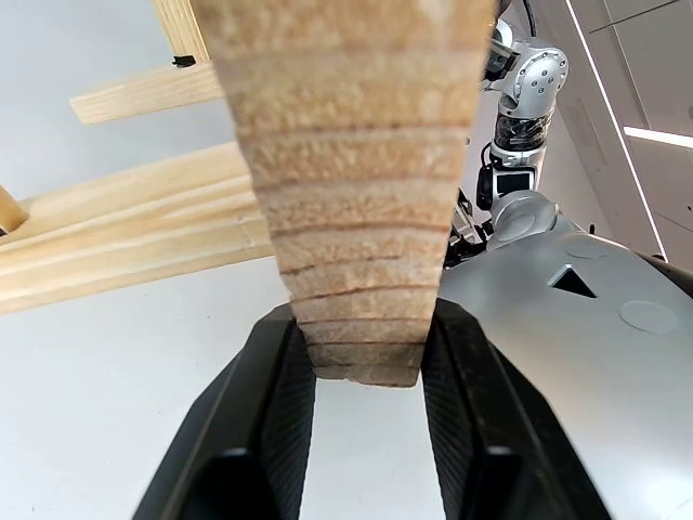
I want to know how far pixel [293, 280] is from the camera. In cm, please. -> 6.7cm.
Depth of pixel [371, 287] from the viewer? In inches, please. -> 2.7in.
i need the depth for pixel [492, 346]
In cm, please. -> 6.8cm.
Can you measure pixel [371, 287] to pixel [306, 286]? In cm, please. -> 1.3cm.
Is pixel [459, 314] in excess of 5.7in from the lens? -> No.
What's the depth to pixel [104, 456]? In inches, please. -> 8.1in.
